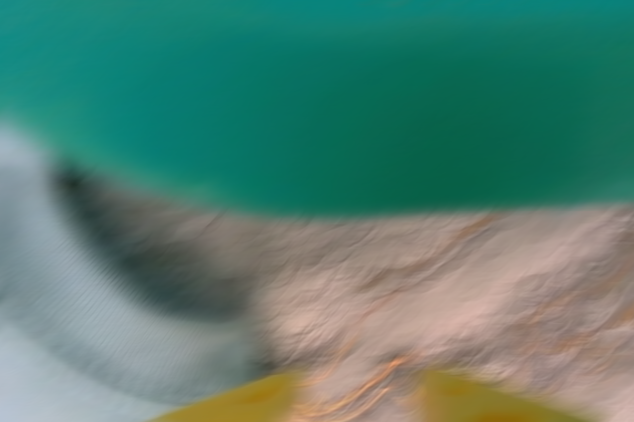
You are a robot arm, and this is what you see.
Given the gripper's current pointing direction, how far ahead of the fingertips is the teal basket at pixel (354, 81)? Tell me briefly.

Close to 7.3 cm.

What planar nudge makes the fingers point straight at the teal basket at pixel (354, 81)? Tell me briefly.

0.1 cm to the left and 5.5 cm up.

